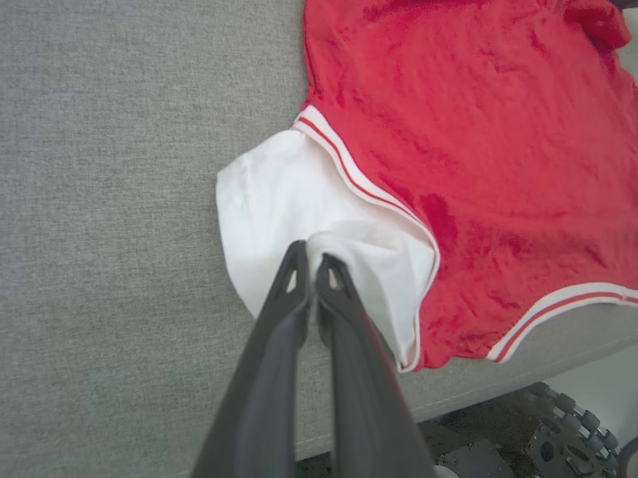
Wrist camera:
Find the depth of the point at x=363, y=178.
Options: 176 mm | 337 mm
176 mm
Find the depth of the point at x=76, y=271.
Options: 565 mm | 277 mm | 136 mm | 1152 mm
136 mm
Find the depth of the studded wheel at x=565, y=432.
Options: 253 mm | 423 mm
423 mm
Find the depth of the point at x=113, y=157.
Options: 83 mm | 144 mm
144 mm
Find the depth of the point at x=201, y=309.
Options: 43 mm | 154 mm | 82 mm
154 mm
